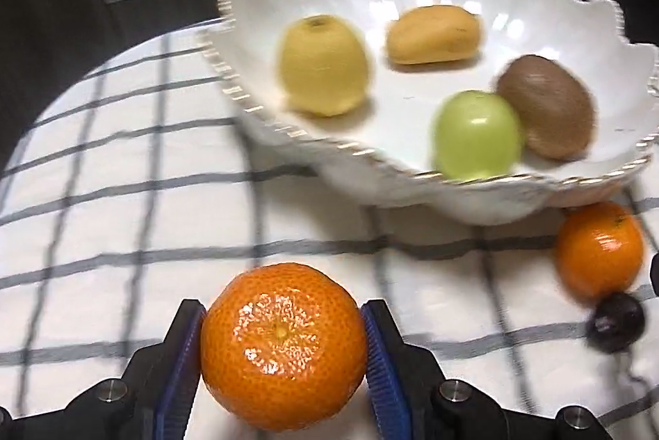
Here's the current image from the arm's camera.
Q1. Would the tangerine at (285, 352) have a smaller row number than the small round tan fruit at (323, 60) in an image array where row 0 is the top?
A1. No

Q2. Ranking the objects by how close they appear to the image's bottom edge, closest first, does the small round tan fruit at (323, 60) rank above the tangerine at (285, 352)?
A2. No

